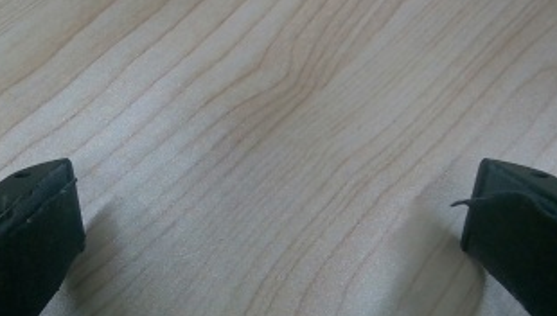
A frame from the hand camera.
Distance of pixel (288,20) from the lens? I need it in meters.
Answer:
0.135
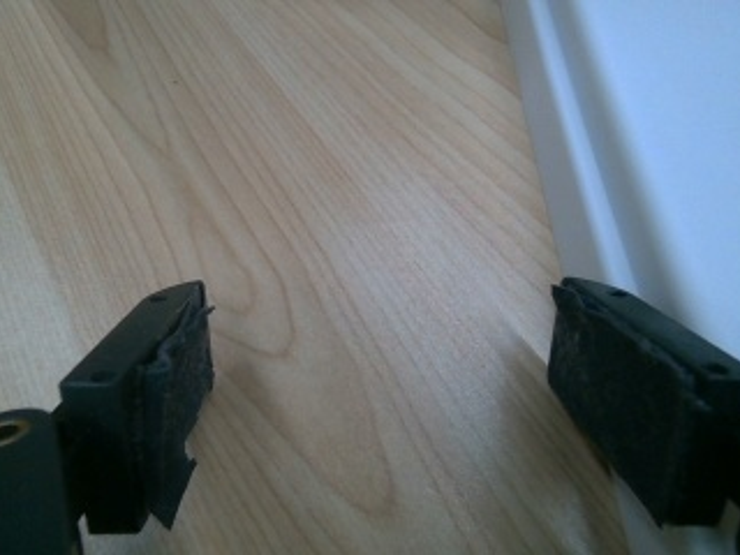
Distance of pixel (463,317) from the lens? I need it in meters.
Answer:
0.114
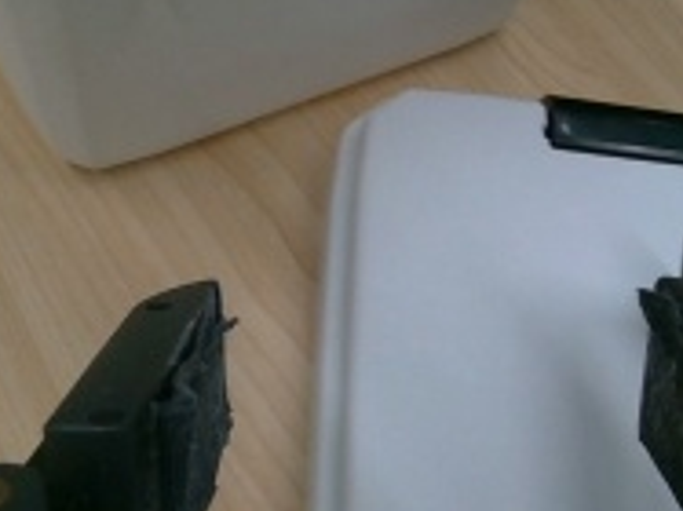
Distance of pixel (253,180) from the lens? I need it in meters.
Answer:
0.229
